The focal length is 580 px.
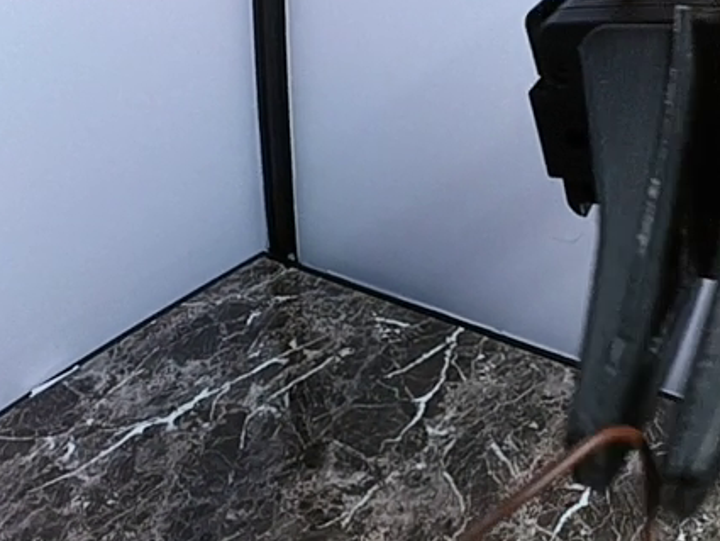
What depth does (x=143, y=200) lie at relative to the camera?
62.9 cm

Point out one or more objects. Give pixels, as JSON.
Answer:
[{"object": "thin dark brown cable", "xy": [505, 506]}]

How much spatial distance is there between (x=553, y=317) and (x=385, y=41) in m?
0.365

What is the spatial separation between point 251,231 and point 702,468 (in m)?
0.762

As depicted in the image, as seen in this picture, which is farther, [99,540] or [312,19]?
[312,19]

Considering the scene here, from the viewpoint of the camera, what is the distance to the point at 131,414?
0.499 metres

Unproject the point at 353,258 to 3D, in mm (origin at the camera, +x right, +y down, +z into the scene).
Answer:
(-9, -16, 791)

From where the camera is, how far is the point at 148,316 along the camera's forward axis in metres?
0.673

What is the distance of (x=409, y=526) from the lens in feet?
1.285

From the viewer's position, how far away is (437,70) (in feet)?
1.961

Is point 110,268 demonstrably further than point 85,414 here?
Yes

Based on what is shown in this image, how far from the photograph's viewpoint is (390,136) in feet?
2.208

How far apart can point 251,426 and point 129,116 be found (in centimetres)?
35.2

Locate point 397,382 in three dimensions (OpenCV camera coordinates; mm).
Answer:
(35, 105, 537)

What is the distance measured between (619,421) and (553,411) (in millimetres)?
455

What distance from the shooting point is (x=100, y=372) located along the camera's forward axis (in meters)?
0.555

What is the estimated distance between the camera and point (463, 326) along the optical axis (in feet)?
2.080

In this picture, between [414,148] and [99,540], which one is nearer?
[99,540]
